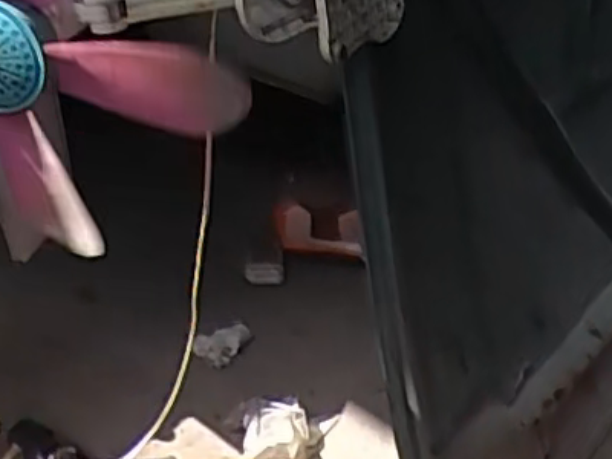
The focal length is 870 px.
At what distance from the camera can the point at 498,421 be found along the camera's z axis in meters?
0.913

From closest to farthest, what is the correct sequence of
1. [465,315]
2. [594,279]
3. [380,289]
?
1. [380,289]
2. [465,315]
3. [594,279]

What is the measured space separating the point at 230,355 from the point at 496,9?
57.8 cm

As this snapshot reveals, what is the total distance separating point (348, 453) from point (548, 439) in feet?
0.776

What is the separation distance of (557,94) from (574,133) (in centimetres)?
7.6

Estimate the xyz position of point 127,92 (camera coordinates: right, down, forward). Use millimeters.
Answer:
(-108, -83, 524)

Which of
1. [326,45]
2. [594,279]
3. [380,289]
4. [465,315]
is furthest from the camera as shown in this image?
[594,279]

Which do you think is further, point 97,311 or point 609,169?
point 97,311

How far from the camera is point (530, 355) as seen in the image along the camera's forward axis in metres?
0.982

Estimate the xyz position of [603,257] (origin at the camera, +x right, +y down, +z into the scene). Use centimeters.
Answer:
(35.9, 3.4, 104.6)

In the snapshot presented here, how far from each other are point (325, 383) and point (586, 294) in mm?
359

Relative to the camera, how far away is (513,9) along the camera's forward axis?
1108mm

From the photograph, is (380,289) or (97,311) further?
(97,311)

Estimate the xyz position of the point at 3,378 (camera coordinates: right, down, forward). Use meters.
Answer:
(-0.436, 0.215, 1.275)

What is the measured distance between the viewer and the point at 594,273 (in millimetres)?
1048

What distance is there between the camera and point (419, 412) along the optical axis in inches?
31.18

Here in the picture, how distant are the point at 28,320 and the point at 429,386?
2.407ft

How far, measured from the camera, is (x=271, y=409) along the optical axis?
1.048 m

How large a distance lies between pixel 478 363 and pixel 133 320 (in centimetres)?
58.1

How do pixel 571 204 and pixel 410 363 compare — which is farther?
pixel 571 204

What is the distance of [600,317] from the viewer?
107.9 cm

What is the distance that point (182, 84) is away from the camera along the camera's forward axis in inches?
19.71

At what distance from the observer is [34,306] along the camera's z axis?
1324 mm
